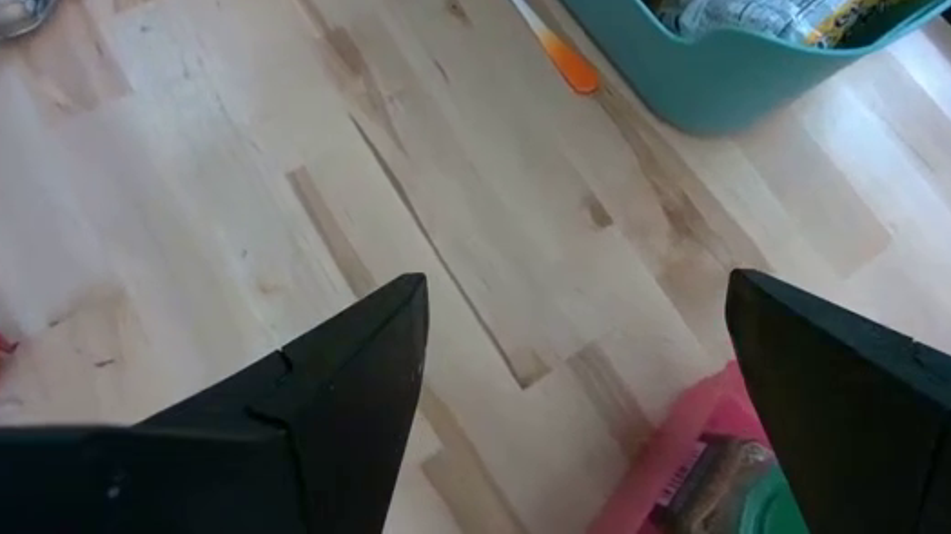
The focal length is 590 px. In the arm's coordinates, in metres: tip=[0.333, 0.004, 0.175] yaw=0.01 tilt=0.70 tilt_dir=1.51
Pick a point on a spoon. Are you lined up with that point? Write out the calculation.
Spoon: at (8, 4)
Spot straight below the gripper: (535, 369)
Offset right in the image: about -0.276 m
Offset up in the image: about 0.176 m
Image right, in the arm's axes = (cos(yaw), sin(yaw)) = (cos(0.01), sin(0.01)) = (1.000, 0.010)
Image up, in the arm's axes = (-sin(yaw), cos(yaw)) = (-0.010, 1.000)
Move = offset right * image right + offset up * image up = -0.276 * (1.000, 0.010) + 0.176 * (-0.010, 1.000) = (-0.278, 0.173) m
Target = tip + move = (0.333, 0.004) + (-0.278, 0.173) = (0.055, 0.177) m
Distance to move = sqrt((-0.278)^2 + 0.173^2) = 0.327 m
Lined up (within 0.02 m)? 0.327 >= 0.02, so no
